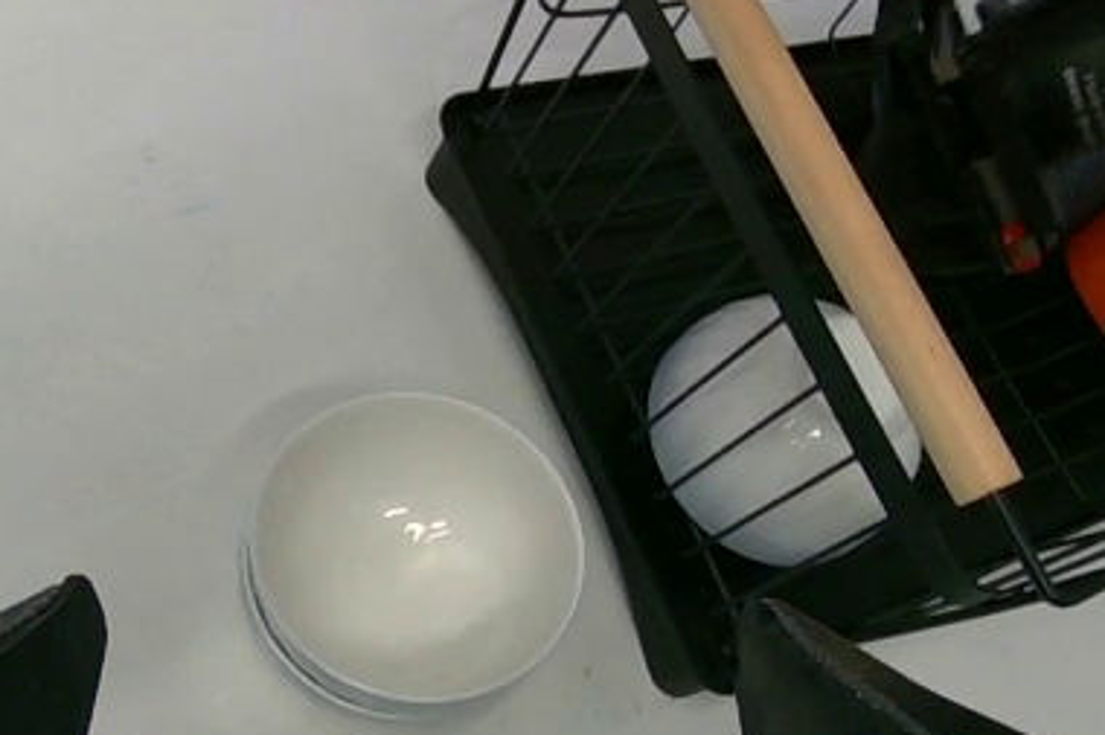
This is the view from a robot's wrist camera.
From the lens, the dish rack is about 558 mm away.
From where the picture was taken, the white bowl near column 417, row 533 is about 444 mm away.
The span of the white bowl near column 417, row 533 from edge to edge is 120 mm.
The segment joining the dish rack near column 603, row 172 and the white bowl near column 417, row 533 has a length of 224 mm.
